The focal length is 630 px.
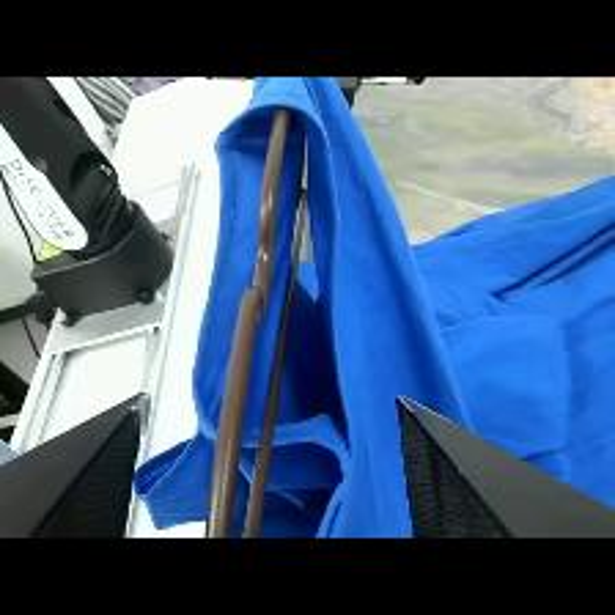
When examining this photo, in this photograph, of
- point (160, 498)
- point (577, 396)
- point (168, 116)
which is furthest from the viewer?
point (168, 116)

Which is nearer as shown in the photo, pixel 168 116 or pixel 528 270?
pixel 528 270

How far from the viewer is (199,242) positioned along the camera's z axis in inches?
30.32

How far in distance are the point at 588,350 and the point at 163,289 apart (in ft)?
1.470

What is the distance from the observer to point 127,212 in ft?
2.318

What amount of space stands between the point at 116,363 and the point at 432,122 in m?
0.467

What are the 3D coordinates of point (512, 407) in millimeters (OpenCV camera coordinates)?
(177, 48, 454)

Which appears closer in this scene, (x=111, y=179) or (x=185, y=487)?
(x=185, y=487)

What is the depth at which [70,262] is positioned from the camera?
696 mm

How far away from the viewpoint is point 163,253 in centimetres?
74.4

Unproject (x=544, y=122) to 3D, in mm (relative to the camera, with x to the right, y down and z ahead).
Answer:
(296, -231, 671)

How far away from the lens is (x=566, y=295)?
518 millimetres

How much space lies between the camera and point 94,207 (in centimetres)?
67.2

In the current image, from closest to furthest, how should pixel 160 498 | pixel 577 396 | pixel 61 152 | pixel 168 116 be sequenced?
1. pixel 160 498
2. pixel 577 396
3. pixel 61 152
4. pixel 168 116

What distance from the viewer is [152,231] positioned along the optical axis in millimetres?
736

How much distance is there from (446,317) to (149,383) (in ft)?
0.989

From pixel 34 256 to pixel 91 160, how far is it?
13.9cm

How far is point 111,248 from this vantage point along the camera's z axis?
2.266 feet

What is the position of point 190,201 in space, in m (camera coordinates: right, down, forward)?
(-0.098, -0.182, 0.828)

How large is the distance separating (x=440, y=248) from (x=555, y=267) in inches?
3.85

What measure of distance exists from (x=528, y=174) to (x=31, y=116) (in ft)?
1.595

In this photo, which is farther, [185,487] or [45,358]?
[45,358]

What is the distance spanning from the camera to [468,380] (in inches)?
18.58
